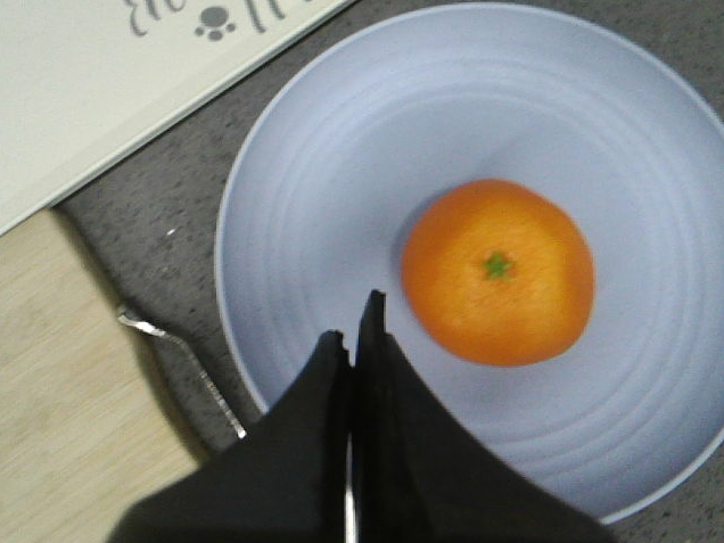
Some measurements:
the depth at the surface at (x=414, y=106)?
26.1 cm
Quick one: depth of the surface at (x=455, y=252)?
19.9 cm
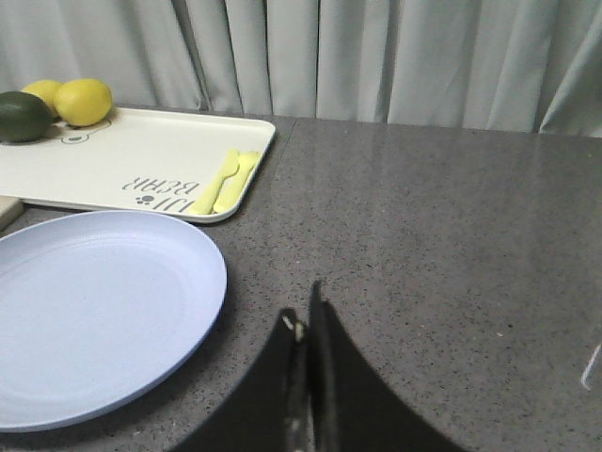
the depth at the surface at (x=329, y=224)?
49.1 cm
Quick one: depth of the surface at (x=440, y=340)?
36.2 cm
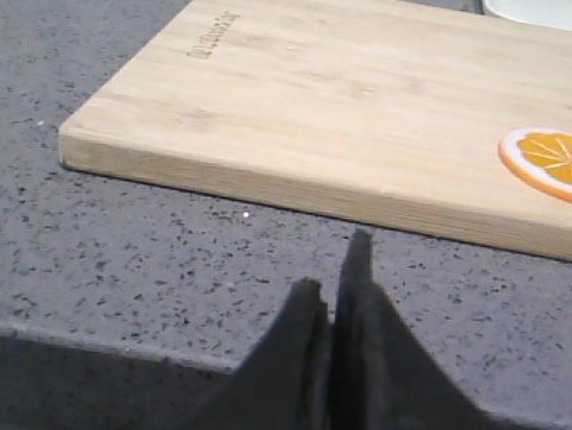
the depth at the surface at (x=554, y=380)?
19.5 cm
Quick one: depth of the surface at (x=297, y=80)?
31.3 cm
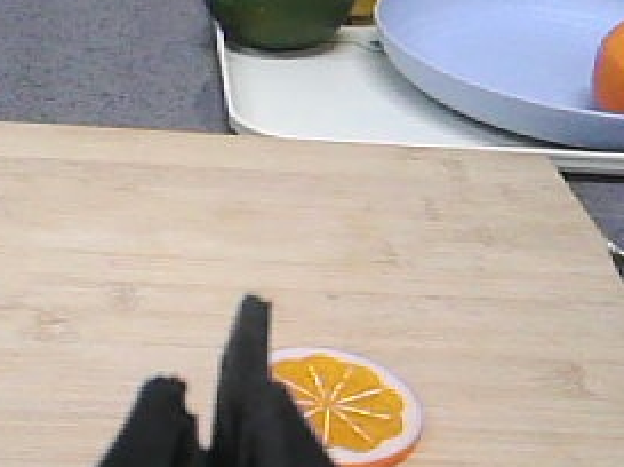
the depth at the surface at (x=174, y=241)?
43.2 cm
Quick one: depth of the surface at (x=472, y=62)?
68.2 cm
